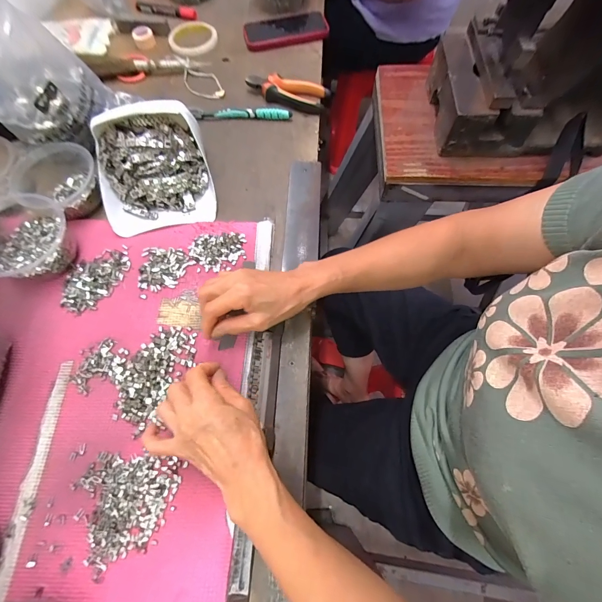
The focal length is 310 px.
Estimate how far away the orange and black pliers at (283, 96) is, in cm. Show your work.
Opposite edges: (245, 79), (330, 102)
Physical size across the view ~ 15.8 cm
Size in pixels = sqrt((330 - 245)**2 + (102 - 79)**2) = 88 px
Distance = focal length * physical size / size in pixels = 310 * 15.8 / 88 = 55.7 cm
